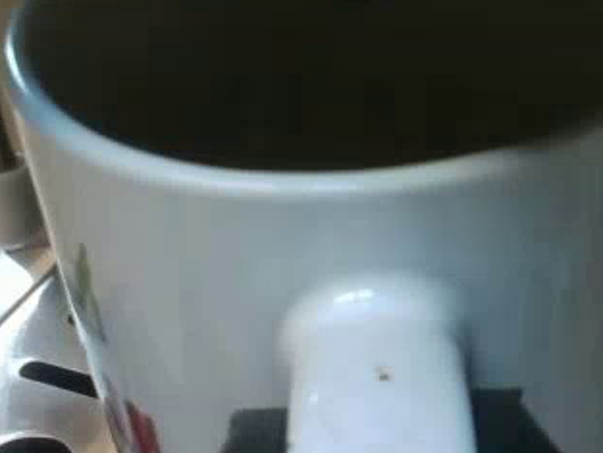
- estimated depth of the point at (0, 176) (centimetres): 21.7
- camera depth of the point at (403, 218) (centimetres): 11.0
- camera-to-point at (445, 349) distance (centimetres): 10.6
